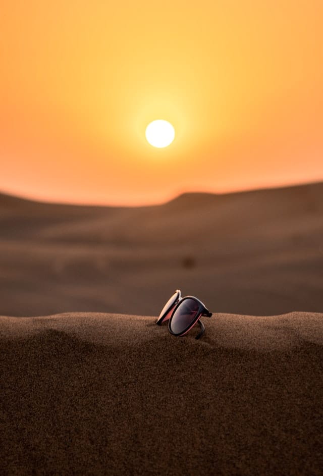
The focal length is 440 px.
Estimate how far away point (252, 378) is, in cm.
50.7
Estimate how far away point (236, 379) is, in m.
0.507
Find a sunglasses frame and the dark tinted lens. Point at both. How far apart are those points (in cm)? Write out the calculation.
Sunglasses frame: at (175, 306), depth ≈ 62.1 cm
Dark tinted lens: at (184, 316), depth ≈ 59.2 cm
Gap across the image ≈ 1.4 cm
Depth gap = 62.1 - 59.2 = 2.9 cm
Total distance = √(gap across the image² + depth gap²) = √(1.4² + 2.9²) = 3.2 cm
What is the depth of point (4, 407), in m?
0.492
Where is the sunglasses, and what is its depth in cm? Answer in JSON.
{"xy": [183, 314], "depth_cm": 59.5}
